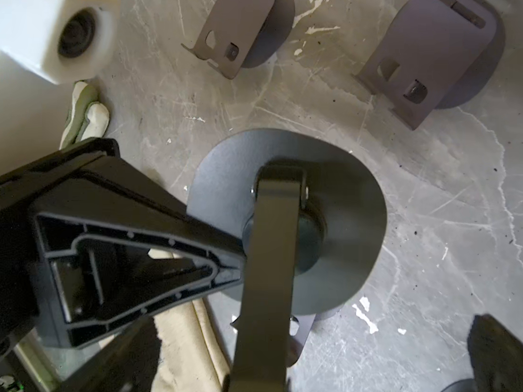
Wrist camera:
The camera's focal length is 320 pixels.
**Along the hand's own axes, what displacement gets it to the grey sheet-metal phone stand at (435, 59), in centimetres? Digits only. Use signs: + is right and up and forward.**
[+8.4, +4.4, +15.6]

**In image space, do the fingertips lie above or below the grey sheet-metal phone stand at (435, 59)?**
below

